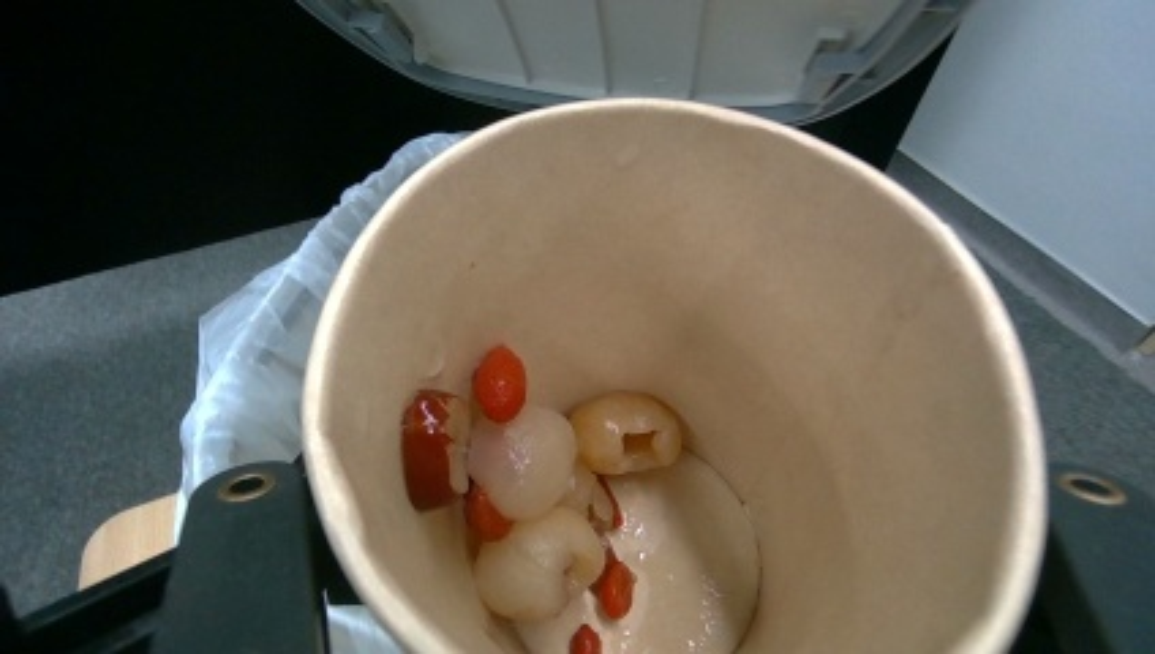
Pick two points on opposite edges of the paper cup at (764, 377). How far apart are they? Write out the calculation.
True size ≈ 8.0 cm
Edges: (309, 377), (1028, 377)
Apparent size = 1028 - 309 = 719 px
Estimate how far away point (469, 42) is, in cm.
22.3
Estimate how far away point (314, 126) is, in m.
1.18
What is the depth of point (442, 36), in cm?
22.3
